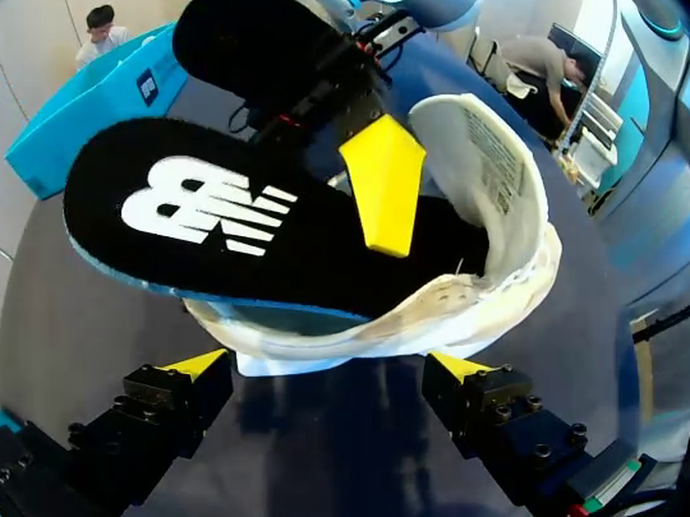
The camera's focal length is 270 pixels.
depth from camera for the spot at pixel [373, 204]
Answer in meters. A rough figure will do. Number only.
0.08
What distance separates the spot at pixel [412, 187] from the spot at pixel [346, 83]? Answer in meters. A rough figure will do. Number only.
0.06
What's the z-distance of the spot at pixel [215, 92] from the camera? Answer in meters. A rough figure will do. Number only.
0.37
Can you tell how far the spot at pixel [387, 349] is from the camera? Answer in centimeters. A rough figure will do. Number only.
13
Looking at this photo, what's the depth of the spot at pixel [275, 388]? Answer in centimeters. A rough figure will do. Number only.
18
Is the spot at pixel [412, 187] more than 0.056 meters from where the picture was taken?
yes
